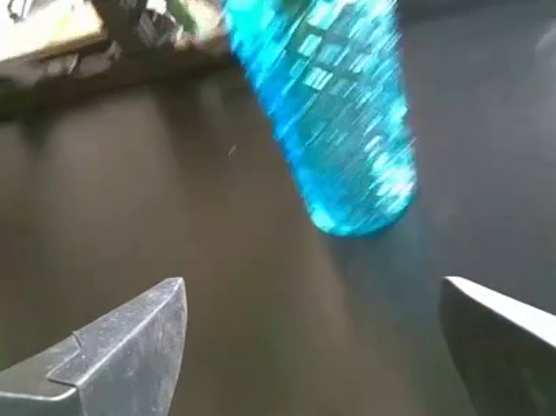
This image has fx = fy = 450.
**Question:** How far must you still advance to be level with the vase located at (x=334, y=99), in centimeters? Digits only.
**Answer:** 7.1

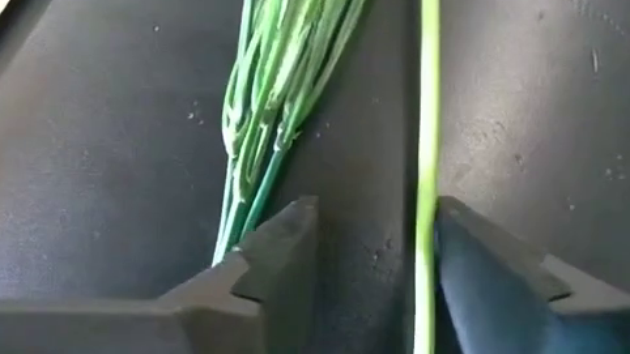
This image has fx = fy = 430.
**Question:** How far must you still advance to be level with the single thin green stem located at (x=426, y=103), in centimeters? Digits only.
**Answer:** 0.9

